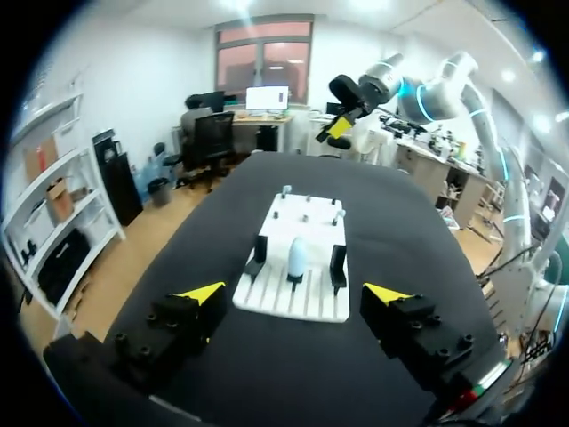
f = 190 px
closest to lens, the surface at [239, 329] or the surface at [233, 100] = The surface at [239, 329].
the surface at [326, 94] distance from lens = 7 ft.
depth separation the surface at [235, 173] to the surface at [410, 136] = 3 ft.
viewer distance to the surface at [225, 125] = 5 ft.
